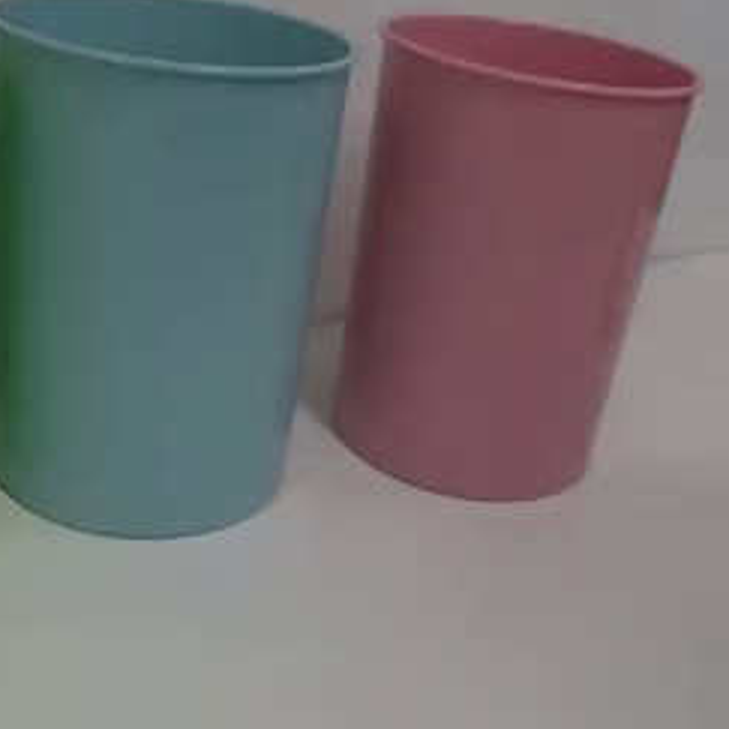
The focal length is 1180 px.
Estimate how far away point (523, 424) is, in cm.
57.8
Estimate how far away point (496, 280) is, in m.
0.544
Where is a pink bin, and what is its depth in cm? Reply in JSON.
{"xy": [508, 226], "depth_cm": 53.2}
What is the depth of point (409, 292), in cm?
56.8
